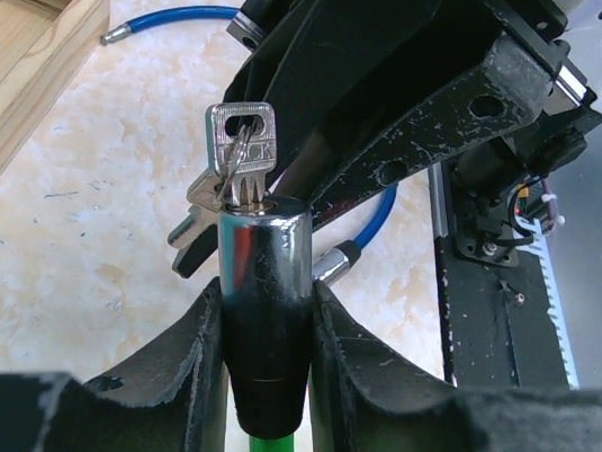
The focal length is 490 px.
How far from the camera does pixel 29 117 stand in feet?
1.21

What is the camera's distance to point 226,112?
0.333 feet

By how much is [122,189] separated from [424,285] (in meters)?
0.28

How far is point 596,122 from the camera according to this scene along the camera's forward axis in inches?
16.28

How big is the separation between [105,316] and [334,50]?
0.28m

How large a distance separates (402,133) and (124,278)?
275 millimetres

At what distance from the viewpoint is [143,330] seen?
33.6 centimetres

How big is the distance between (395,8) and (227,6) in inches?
19.65

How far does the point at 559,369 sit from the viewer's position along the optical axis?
0.44 m

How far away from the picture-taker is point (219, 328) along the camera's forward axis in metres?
0.11

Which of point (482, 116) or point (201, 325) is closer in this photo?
point (201, 325)

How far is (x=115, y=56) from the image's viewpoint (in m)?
0.46

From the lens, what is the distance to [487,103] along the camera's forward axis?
121 millimetres

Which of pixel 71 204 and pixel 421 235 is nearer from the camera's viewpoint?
pixel 71 204

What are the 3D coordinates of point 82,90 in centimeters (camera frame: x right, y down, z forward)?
(-19.6, -12.1, 42.4)

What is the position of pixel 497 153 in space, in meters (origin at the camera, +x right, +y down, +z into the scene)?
(0.186, -0.068, 0.474)

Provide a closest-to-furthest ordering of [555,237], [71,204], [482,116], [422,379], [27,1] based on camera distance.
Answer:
[422,379] → [482,116] → [71,204] → [27,1] → [555,237]

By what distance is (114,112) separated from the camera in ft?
1.39

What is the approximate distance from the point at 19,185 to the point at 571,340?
0.50 meters

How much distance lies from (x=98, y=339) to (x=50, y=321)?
0.113 feet

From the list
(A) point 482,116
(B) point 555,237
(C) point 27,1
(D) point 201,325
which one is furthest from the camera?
(B) point 555,237

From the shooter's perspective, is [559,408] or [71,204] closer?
[559,408]

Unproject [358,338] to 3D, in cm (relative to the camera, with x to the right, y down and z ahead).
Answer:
(1.1, 2.3, 9.9)
